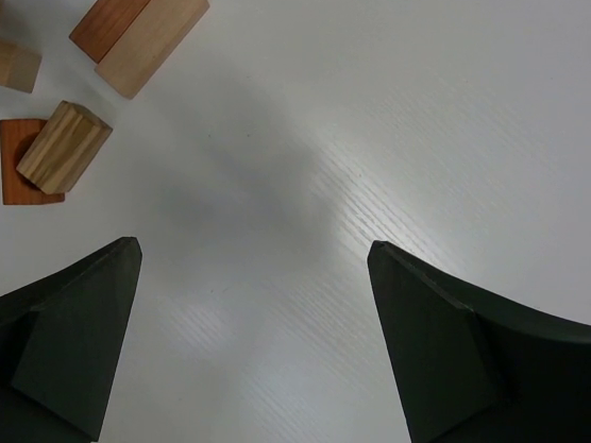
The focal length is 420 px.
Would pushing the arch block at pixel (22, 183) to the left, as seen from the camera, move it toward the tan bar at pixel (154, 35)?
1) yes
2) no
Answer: 2)
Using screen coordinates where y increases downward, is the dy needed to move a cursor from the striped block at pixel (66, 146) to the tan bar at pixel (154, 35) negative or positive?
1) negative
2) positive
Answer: 1)
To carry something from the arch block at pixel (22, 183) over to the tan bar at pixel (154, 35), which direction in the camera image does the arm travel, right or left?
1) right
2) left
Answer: 1)
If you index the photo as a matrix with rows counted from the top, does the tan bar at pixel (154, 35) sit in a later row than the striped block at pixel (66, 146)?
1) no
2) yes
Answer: 1)
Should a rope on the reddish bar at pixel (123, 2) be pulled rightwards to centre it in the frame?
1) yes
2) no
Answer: 1)
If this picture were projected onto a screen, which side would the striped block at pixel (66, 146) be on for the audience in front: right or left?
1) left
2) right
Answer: 1)
